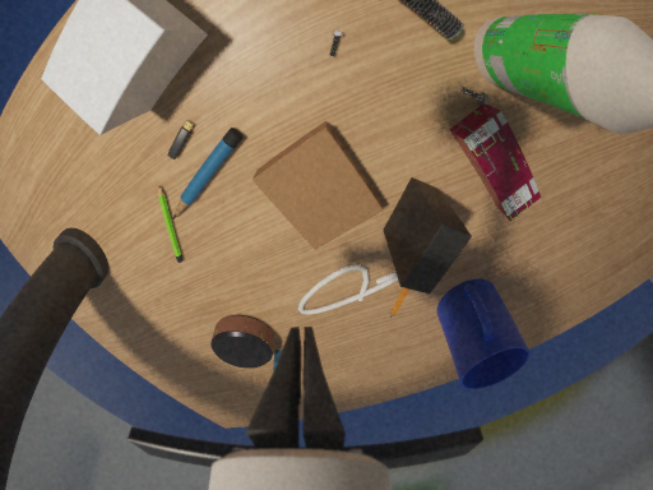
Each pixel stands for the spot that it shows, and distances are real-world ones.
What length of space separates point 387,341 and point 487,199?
24.4 centimetres

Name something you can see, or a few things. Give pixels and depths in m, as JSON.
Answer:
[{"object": "box", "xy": [318, 186], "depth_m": 0.248}, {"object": "plug", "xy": [180, 139], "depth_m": 0.234}, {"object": "bottle", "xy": [573, 65], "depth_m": 0.099}, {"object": "pencil", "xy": [170, 225], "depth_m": 0.287}, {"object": "bolt", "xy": [336, 41], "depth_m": 0.195}, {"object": "marker", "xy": [209, 169], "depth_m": 0.246}]

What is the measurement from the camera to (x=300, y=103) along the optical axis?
0.754ft

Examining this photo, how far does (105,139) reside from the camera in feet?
0.763

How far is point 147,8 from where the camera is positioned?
125mm

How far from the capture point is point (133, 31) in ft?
0.400

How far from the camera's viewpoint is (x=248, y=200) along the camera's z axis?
0.924 feet

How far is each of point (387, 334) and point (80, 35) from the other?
1.525 feet

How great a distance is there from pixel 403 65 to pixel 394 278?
224mm

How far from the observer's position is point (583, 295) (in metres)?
0.389

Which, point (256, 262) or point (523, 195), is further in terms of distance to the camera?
point (256, 262)

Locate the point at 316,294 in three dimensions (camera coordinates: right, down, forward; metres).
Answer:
(-0.011, 0.059, 0.356)

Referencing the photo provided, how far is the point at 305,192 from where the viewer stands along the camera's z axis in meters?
0.251

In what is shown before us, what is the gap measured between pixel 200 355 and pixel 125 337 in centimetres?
14.2

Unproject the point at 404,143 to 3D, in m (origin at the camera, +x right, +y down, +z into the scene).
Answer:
(0.070, -0.090, 0.251)

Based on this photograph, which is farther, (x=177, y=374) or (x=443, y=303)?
(x=177, y=374)

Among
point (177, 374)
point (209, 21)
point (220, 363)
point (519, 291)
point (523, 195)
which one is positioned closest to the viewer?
point (209, 21)

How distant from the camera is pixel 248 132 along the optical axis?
0.242 m
